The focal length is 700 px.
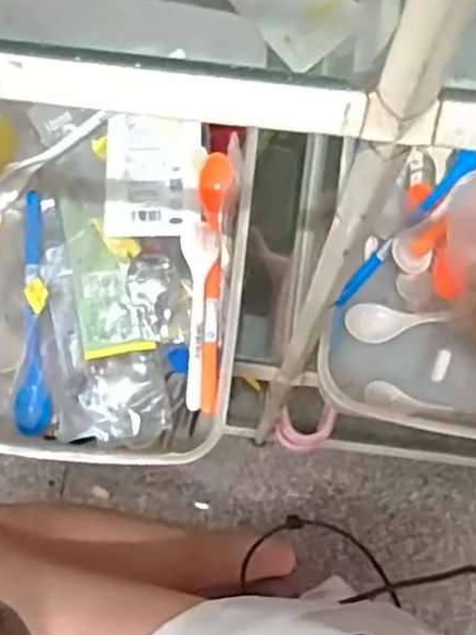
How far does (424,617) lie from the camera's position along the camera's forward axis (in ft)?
2.895

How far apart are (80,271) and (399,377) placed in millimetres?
251

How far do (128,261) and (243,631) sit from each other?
0.275 m

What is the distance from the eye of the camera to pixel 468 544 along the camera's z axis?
91.3 cm

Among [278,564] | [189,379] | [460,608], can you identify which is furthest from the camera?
[460,608]

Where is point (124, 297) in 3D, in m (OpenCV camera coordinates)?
(-0.081, -0.012, 0.501)

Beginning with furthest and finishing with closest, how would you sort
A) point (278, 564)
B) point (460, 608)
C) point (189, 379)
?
point (460, 608), point (278, 564), point (189, 379)

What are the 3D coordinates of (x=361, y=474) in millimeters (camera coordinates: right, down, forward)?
(169, 218, 945)

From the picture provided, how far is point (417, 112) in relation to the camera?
199 millimetres

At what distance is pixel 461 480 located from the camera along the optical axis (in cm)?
93.9

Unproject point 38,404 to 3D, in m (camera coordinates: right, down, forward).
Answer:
(-0.146, 0.065, 0.504)

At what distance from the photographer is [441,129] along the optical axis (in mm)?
204

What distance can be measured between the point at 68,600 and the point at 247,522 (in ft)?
1.490

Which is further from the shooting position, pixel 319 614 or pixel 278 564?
pixel 278 564

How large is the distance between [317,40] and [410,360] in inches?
11.35

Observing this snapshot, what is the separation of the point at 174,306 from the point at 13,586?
0.238 meters

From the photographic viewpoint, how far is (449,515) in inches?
36.44

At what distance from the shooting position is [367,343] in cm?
52.7

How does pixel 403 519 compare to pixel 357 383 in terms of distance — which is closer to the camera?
pixel 357 383

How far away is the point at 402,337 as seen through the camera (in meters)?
0.533

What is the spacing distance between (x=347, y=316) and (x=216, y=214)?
12.5 cm

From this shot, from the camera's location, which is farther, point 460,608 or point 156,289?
point 460,608

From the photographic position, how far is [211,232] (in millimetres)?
504
